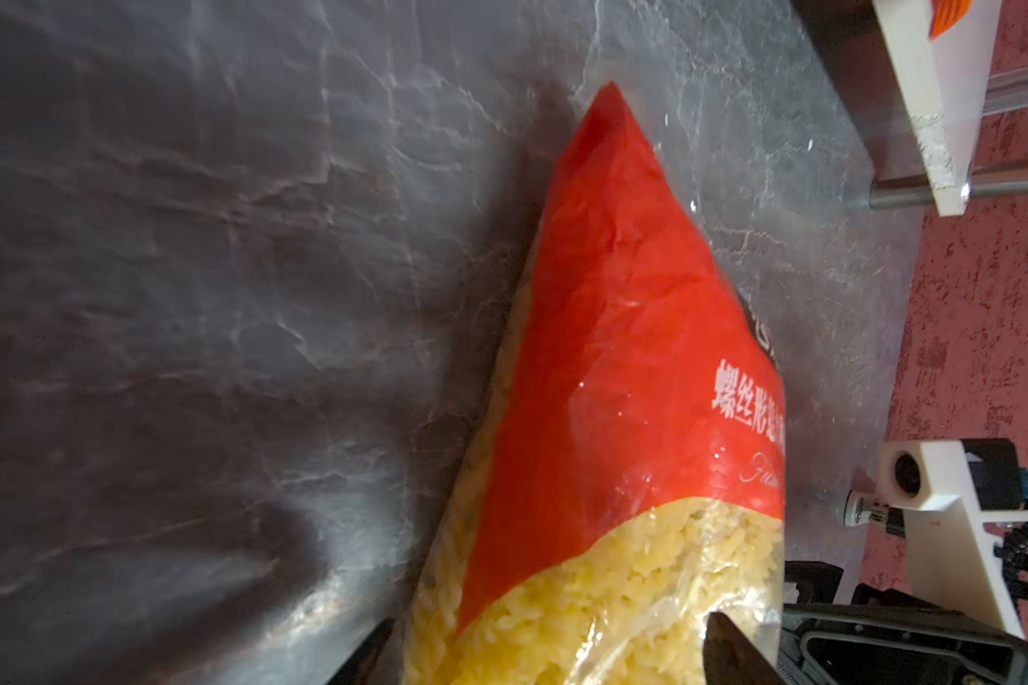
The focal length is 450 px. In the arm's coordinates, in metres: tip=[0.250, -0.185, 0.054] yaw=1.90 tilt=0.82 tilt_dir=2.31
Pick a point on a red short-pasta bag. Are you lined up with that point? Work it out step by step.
Red short-pasta bag: pixel (613, 525)
Where the gripper would land if lowered straight down: (546, 642)
Error right in the image ≈ 0.017 m
Error up in the image ≈ 0.021 m
Image right, in the arm's axes = (cos(yaw), sin(yaw)) = (cos(1.90), sin(1.90)) = (-0.323, 0.946)
Image up, in the arm's axes = (-sin(yaw), cos(yaw)) = (-0.946, -0.323)
Move = error right × image right + error up × image up = 0.017 × (-0.323, 0.946) + 0.021 × (-0.946, -0.323) = (-0.025, 0.009) m
New position = tip + move = (0.250, -0.185) + (-0.025, 0.009) = (0.225, -0.176) m
Length of the move = √((-0.025)² + 0.009²) = 0.027 m
Lined up (within 0.02 m)? 0.027 ≥ 0.02, so no
